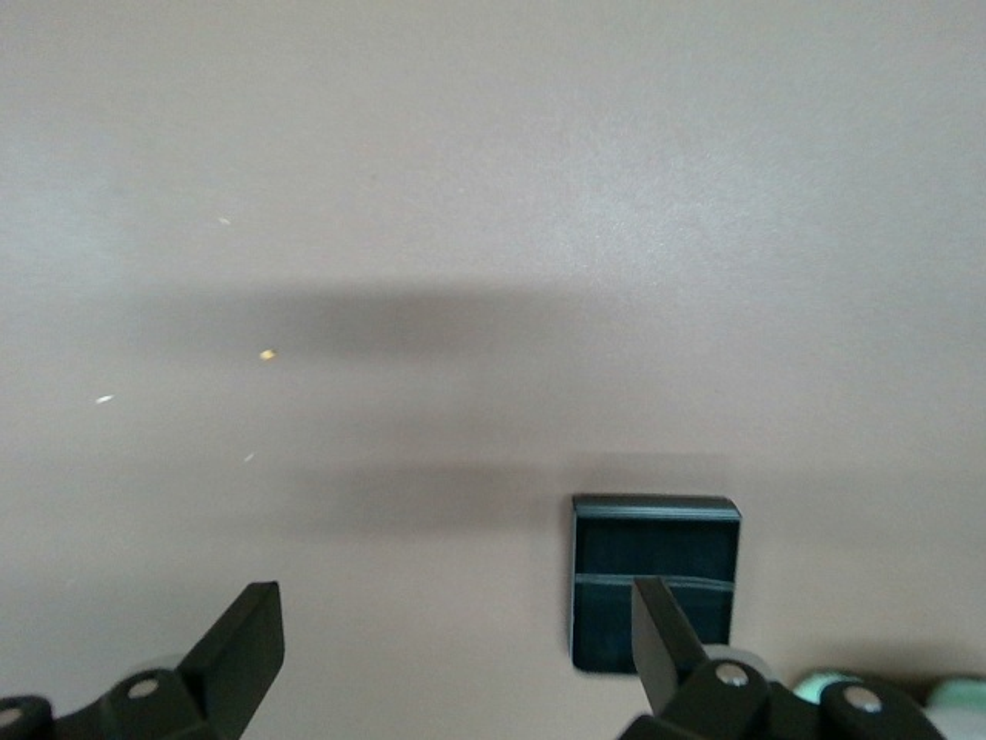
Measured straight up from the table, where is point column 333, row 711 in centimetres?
0.0
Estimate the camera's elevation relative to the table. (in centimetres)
26.1
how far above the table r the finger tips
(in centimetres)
11.1
